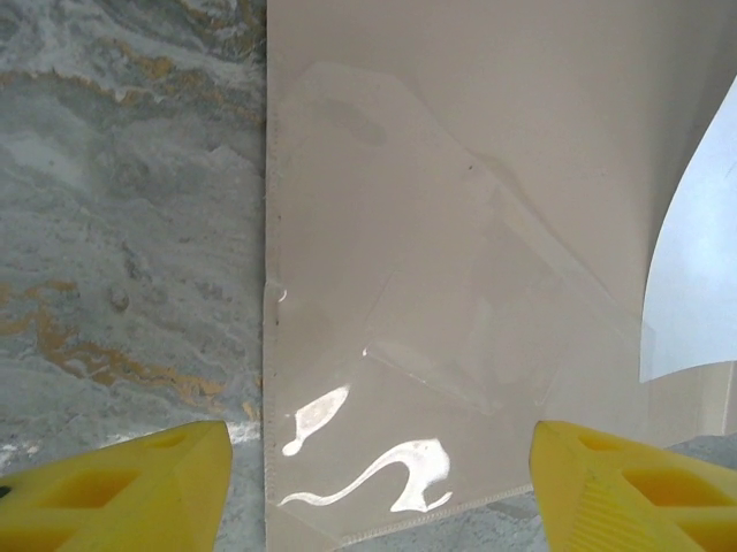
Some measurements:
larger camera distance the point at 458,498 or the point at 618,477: The point at 458,498
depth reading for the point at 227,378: 137 mm
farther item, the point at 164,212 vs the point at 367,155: The point at 367,155
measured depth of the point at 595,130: 185 mm
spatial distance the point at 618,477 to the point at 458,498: 133 mm
